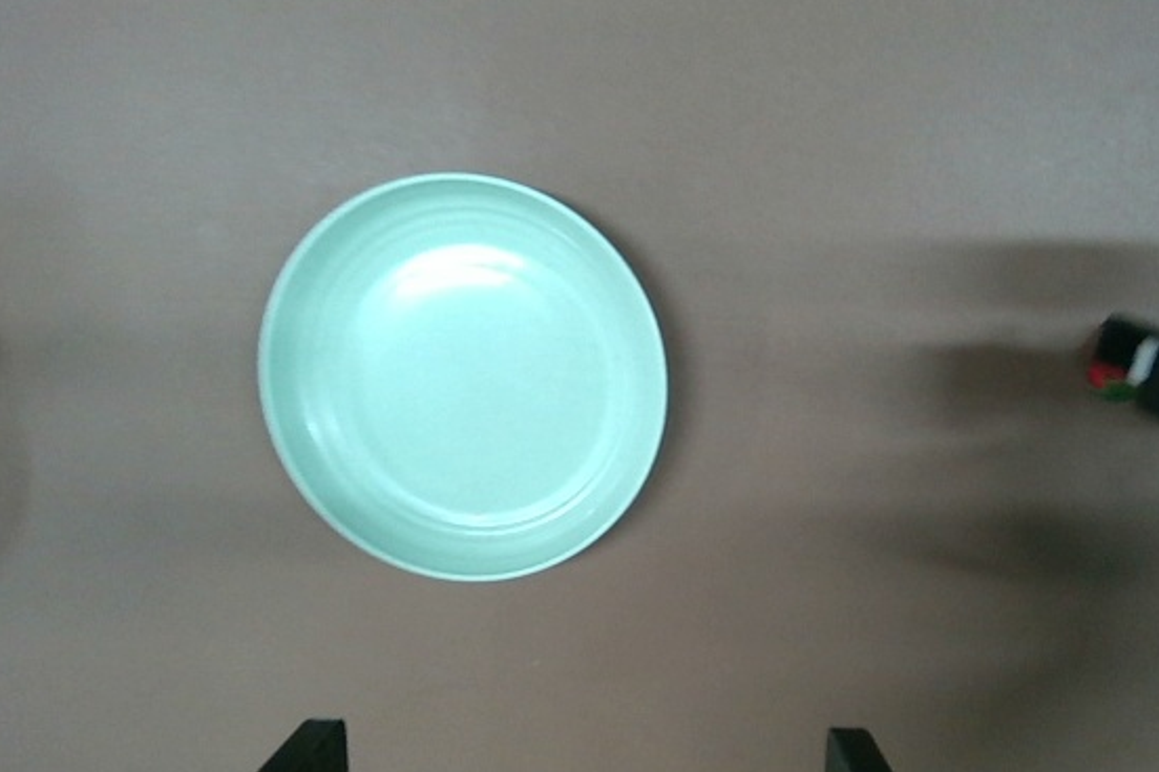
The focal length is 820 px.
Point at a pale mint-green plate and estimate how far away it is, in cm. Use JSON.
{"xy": [460, 351], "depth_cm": 41.0}
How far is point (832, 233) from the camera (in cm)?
38.9
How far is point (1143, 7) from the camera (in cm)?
35.7
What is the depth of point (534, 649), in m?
0.453
